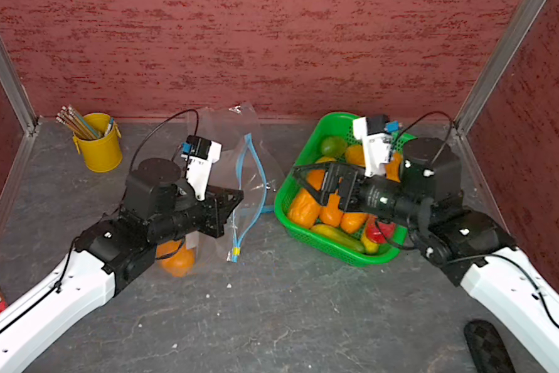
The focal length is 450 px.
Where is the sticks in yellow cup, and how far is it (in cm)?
(66, 115), 99.8 cm
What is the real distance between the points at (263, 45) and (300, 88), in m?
0.167
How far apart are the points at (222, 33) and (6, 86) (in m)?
0.563
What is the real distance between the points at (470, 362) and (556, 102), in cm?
54.7
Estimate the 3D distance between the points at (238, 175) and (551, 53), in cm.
72.4
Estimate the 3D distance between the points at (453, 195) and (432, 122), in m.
0.758
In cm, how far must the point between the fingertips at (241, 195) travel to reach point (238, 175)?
3.5
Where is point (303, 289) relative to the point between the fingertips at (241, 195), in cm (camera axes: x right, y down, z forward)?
13.3, 20.6, 17.8
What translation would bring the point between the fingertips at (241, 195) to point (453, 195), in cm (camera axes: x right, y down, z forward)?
25.5, -1.4, -19.7
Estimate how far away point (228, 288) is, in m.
0.933
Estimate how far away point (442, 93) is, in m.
1.193
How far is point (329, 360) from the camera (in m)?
0.847
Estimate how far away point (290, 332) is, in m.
0.878
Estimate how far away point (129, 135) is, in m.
1.207
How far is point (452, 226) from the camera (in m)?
0.543
